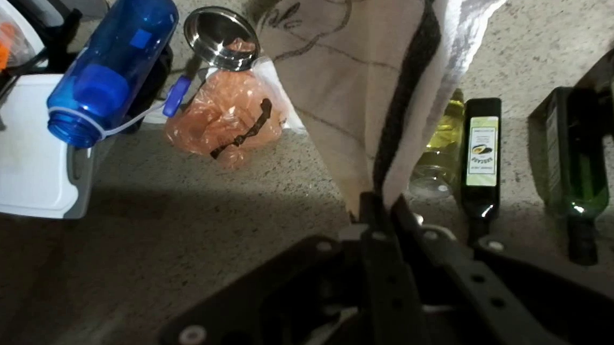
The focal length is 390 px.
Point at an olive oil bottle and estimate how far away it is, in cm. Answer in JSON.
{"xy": [436, 170], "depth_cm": 60.3}
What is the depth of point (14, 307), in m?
0.826
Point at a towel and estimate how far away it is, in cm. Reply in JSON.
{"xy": [378, 50], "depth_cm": 15.4}
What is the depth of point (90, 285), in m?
0.822
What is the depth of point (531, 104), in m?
0.663
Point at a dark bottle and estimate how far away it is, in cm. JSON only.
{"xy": [481, 152], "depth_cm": 61.6}
